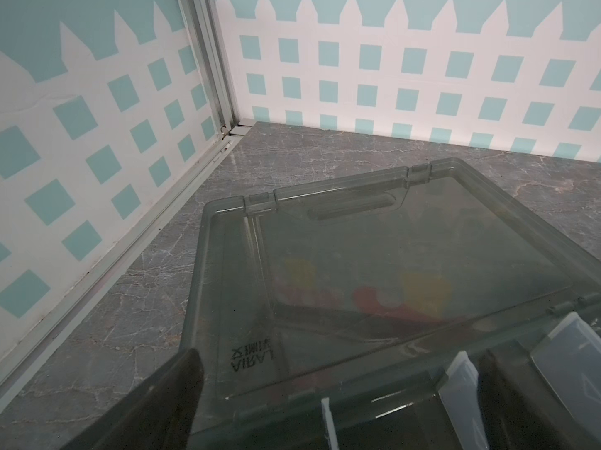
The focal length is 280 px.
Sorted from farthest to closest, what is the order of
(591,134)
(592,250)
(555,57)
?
(591,134), (555,57), (592,250)

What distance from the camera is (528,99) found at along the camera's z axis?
13.20 inches

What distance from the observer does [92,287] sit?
0.922 feet

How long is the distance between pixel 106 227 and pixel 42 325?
0.347ft

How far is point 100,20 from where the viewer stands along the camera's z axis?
296 millimetres

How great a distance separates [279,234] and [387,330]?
129mm

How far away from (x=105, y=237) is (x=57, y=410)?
0.188 meters

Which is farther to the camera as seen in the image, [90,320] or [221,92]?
[221,92]

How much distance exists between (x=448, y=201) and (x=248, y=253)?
0.215 m

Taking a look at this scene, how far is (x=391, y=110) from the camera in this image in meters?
0.409

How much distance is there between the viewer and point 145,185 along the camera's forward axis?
1.261 ft

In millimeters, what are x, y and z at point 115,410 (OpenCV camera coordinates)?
(-45, 43, 79)

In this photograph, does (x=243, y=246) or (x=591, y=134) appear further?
(x=591, y=134)

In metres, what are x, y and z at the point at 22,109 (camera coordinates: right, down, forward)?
(-0.225, -0.090, 0.256)

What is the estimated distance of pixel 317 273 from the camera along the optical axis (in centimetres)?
24.3

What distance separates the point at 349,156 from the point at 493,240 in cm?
19.8

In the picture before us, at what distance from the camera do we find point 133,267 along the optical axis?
0.888 ft

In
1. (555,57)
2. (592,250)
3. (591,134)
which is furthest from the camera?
(591,134)

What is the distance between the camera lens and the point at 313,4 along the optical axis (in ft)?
1.172

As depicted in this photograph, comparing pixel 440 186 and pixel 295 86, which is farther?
pixel 295 86

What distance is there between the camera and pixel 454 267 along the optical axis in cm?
23.3

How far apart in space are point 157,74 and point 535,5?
0.465m

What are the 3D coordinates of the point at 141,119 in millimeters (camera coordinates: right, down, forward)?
(-191, -122, 361)
